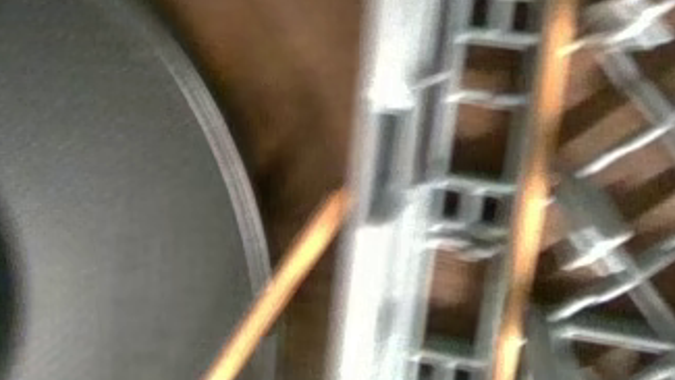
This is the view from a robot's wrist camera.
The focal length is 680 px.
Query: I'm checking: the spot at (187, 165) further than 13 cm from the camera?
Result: yep
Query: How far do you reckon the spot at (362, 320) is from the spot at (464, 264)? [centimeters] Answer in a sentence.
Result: As the crow flies, the spot at (362, 320) to the spot at (464, 264) is 9 cm.
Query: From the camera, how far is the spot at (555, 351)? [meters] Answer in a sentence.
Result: The range from the camera to the spot at (555, 351) is 0.22 m.
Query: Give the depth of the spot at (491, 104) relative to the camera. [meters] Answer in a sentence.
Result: The spot at (491, 104) sits 0.24 m from the camera.
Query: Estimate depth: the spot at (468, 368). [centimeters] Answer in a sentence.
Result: The spot at (468, 368) lies at roughly 25 cm from the camera.
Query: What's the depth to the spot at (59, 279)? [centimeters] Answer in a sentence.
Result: The spot at (59, 279) appears at a camera distance of 30 cm.
